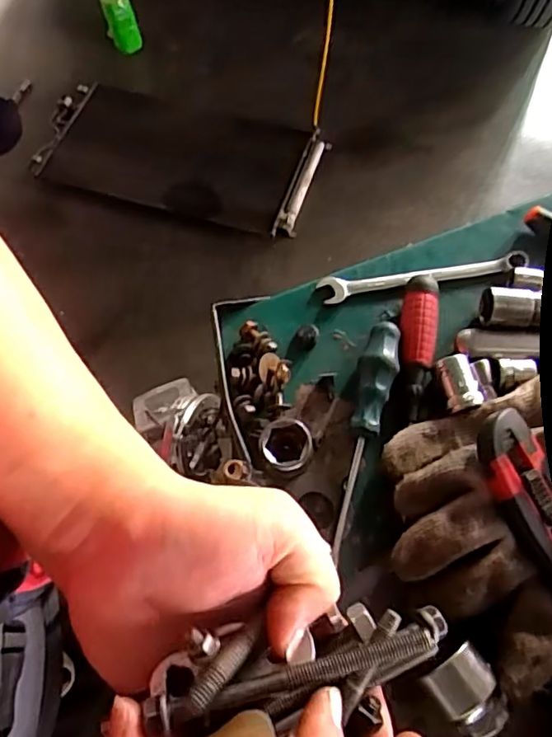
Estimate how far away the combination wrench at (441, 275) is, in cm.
44.8
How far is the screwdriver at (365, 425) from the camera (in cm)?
38.8
